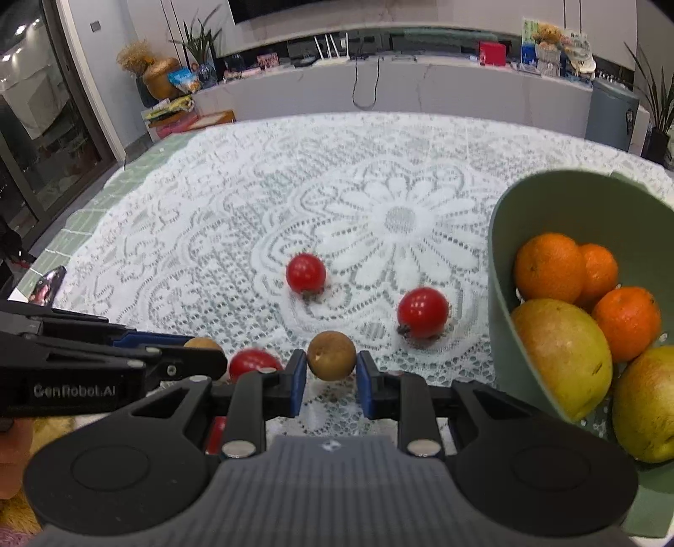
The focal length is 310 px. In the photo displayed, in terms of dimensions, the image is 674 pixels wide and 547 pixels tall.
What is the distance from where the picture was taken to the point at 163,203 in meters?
0.376

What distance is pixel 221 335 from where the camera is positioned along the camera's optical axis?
0.216 meters

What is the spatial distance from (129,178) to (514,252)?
2.072ft

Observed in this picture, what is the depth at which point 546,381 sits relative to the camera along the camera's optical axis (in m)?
0.106

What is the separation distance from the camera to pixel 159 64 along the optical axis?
1625mm

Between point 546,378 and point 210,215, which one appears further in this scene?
point 210,215

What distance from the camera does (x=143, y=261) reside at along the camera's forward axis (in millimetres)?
299

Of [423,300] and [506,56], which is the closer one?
[423,300]

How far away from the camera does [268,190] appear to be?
1.109 feet

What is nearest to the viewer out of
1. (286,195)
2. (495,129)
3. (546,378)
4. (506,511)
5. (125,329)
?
(506,511)

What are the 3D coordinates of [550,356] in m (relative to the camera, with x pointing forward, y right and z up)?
(0.109, 0.094, -0.031)

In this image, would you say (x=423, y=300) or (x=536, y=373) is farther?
(x=423, y=300)

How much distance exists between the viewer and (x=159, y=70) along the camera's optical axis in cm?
162.5

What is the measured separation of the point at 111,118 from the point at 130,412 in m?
2.881

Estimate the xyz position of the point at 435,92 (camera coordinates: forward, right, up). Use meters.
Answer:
(1.301, 0.517, 0.947)

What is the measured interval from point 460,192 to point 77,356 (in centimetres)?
31.3

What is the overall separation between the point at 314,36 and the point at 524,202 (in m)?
1.928

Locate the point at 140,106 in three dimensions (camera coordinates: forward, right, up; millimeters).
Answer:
(2048, -1659, 1530)

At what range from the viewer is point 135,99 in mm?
1981

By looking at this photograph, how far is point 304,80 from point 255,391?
1.809m

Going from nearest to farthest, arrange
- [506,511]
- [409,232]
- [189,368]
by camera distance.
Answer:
[506,511], [189,368], [409,232]

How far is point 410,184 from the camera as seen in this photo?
0.300 m

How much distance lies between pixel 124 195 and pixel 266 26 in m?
1.775
